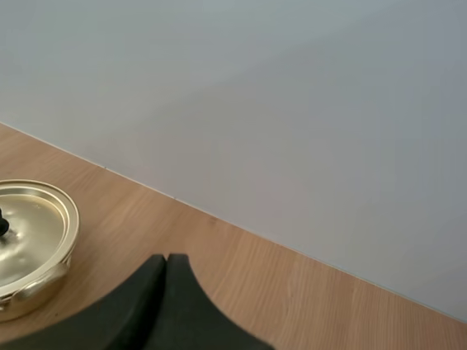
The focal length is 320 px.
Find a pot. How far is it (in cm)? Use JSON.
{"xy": [9, 231], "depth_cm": 33.6}
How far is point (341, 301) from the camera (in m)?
0.41
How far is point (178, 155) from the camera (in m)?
0.46
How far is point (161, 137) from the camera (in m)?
0.45
